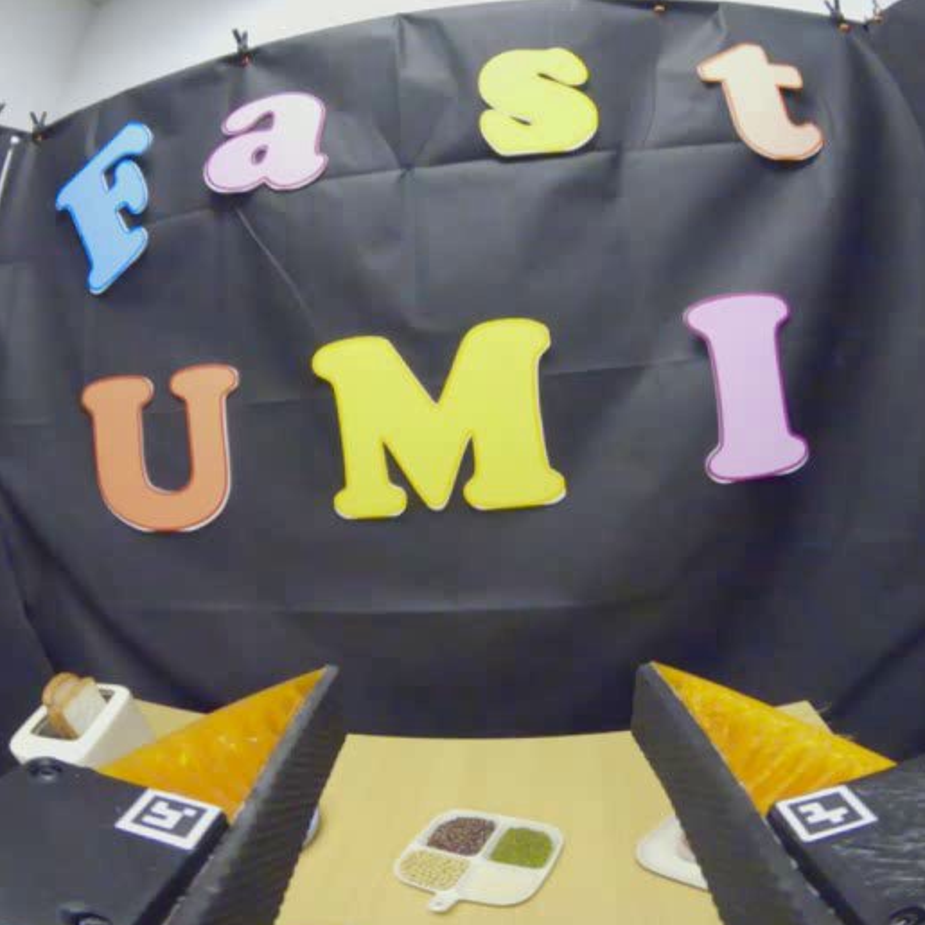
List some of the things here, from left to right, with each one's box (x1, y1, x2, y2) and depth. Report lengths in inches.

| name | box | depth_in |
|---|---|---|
| blue letter | [56, 122, 153, 295] | 31.4 |
| orange letter | [81, 365, 237, 532] | 31.3 |
| pink letter | [203, 92, 327, 194] | 31.3 |
| yellow letter | [313, 318, 566, 519] | 32.0 |
| yellow letter | [478, 48, 598, 156] | 31.7 |
| pink letter | [684, 295, 808, 483] | 31.8 |
| orange letter | [697, 43, 823, 162] | 31.3 |

